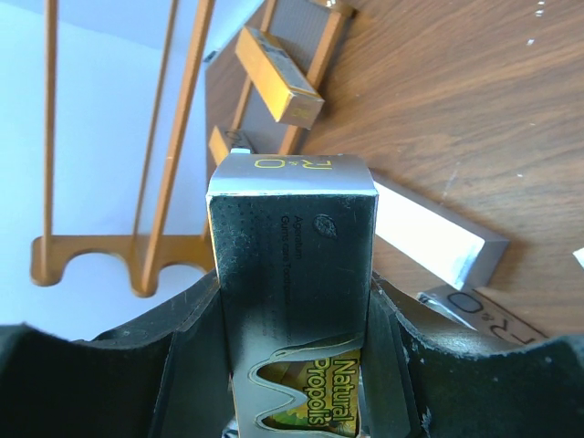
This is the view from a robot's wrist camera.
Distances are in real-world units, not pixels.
dist the spot at pixel (377, 122) to the spot at pixel (134, 184):
54.7 cm
measured distance the spot at pixel (393, 96) to the spot at pixel (302, 346):
31.5 cm
depth order the spot at pixel (161, 96) vs the spot at pixel (307, 158) - farther:
The spot at pixel (161, 96)
the spot at pixel (393, 96) depth from viewpoint:
36.5 cm
point-to-point distance the spot at pixel (307, 158)–the spot at pixel (161, 96):
47.3 cm
